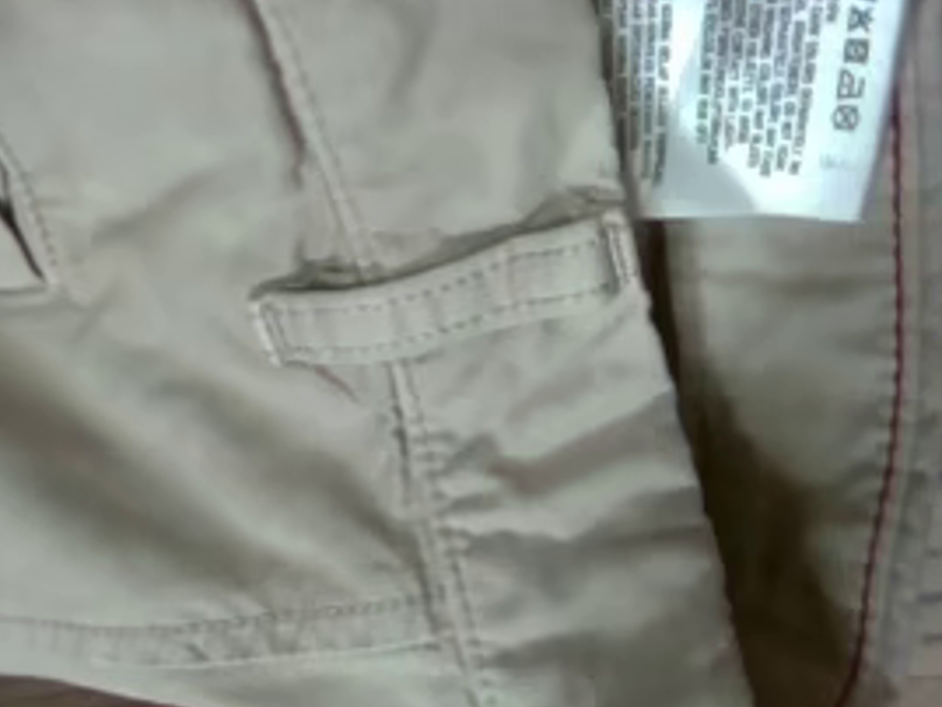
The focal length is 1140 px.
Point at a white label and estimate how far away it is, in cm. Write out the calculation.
Location: (747, 29)
Edges: (611, 84), (891, 84)
Size in pixels = 891 − 611 = 280 px
Actual size ≈ 3.4 cm
Distance = focal length × actual size ÷ size in pixels = 1140 × 3.4 ÷ 280 = 13.8 cm
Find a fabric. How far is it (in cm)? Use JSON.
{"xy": [8, 113], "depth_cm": 17.0}
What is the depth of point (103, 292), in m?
0.186
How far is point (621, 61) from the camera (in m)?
0.145
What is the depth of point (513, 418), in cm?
16.6
